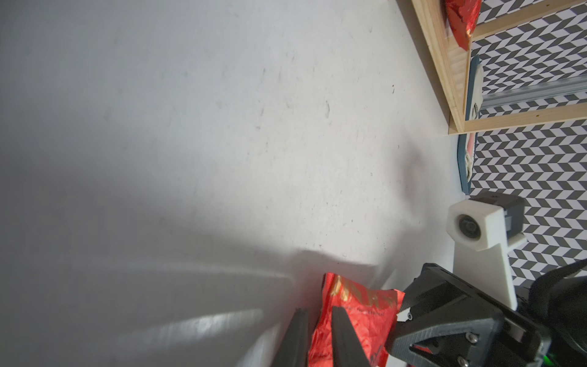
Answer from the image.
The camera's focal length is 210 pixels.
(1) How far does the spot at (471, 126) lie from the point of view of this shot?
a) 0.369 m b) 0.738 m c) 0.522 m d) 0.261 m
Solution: a)
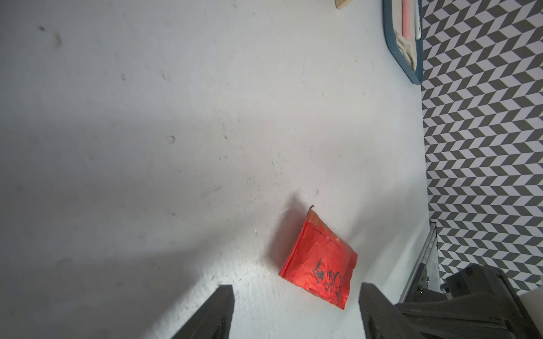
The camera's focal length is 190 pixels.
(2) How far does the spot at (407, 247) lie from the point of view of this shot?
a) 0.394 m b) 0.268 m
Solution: a)
